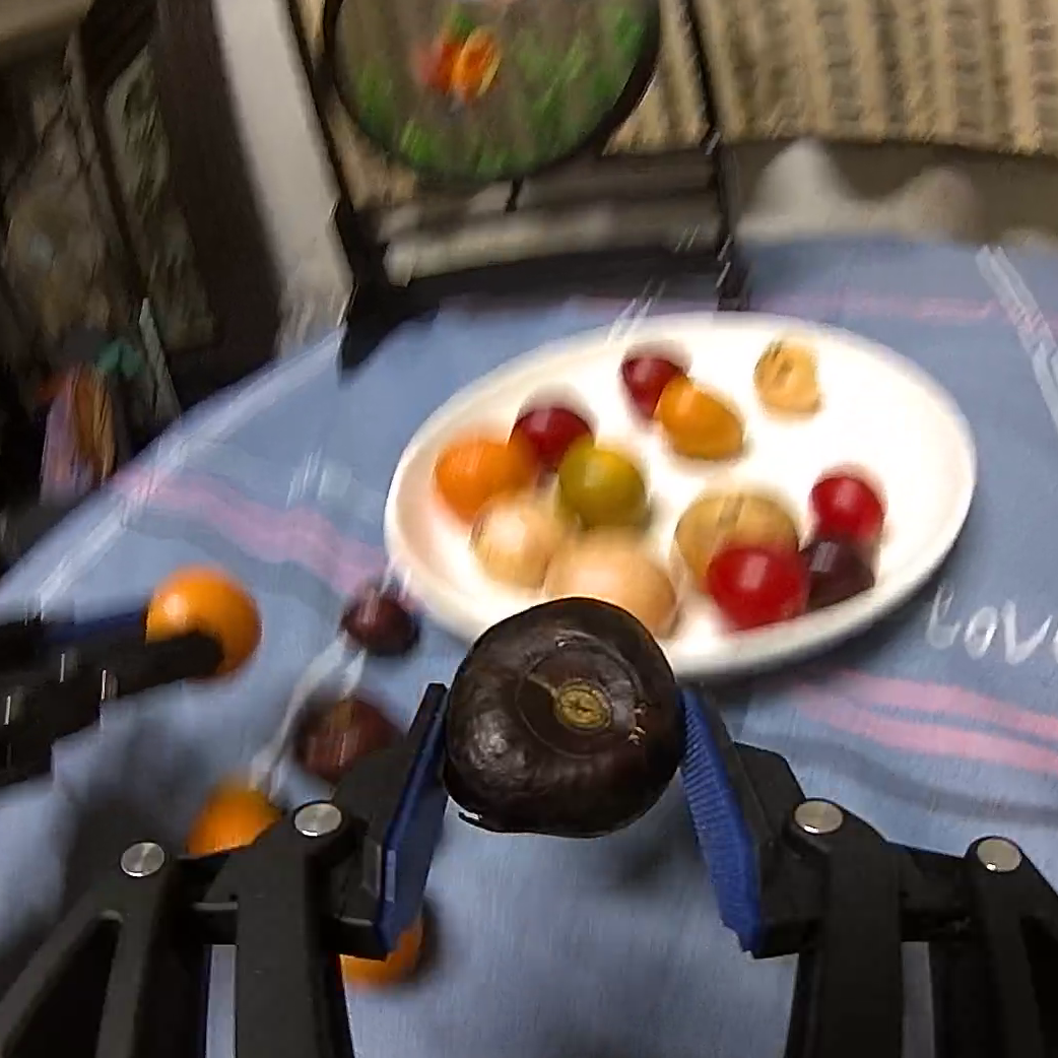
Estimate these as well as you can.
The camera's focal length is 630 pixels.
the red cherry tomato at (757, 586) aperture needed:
2.9 centimetres
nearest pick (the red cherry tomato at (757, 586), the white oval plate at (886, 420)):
The red cherry tomato
